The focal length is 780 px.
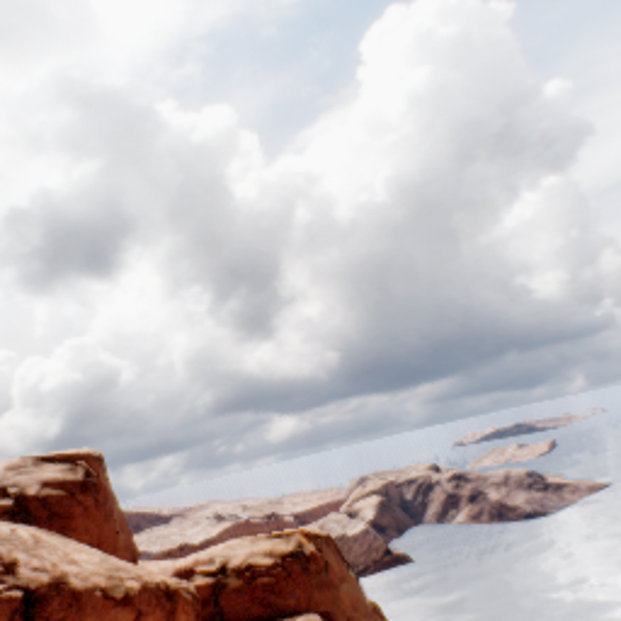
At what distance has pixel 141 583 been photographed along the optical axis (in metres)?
30.8

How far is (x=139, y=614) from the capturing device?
97.7ft

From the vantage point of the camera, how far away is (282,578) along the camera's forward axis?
49115 millimetres

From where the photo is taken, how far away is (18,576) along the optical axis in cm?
2754

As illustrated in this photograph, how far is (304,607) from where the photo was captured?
4870cm

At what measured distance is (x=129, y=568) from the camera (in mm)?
31995

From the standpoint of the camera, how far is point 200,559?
50.0 m

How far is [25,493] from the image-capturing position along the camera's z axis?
117 feet

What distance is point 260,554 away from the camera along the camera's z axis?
51.3m
